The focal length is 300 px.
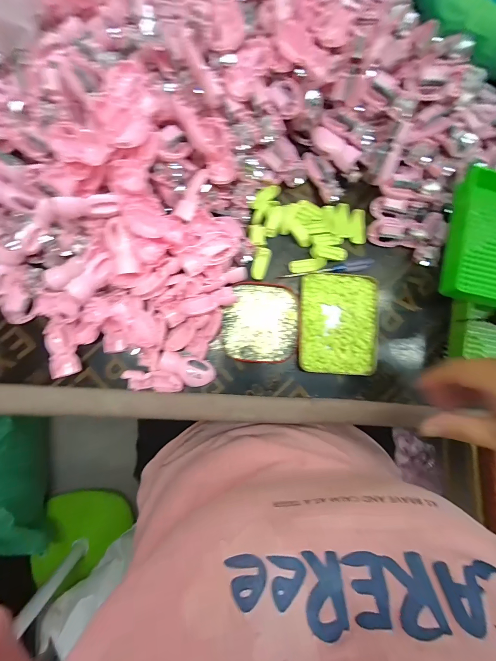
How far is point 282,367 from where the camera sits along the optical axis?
38.8 cm

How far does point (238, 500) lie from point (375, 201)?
39.1 centimetres

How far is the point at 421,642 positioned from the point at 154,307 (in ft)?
1.162

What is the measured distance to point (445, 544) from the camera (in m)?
0.209

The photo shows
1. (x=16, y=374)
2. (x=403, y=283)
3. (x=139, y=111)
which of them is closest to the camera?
(x=139, y=111)

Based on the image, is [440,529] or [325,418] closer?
[440,529]

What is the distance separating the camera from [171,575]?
19.4 centimetres

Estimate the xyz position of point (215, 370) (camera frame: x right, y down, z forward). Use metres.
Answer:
(-0.041, 0.051, 0.380)

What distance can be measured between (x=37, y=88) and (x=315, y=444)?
472 mm

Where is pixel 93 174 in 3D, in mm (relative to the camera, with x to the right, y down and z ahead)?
(-163, -164, 320)

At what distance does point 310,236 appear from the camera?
1.289 ft

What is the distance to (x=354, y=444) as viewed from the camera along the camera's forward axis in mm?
371

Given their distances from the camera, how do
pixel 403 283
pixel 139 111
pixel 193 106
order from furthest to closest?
1. pixel 403 283
2. pixel 193 106
3. pixel 139 111

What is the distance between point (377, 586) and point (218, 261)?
31.3cm

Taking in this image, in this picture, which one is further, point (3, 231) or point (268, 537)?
point (3, 231)

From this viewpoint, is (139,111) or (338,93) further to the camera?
(338,93)

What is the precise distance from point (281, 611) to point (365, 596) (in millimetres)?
55

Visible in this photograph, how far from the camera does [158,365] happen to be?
1.182 feet

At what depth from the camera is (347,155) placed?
37.1 centimetres

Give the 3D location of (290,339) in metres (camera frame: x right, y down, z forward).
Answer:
(0.054, 0.012, 0.391)

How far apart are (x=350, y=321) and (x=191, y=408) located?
9.08 inches

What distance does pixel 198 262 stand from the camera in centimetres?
35.1

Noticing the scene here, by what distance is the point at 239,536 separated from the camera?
0.697ft
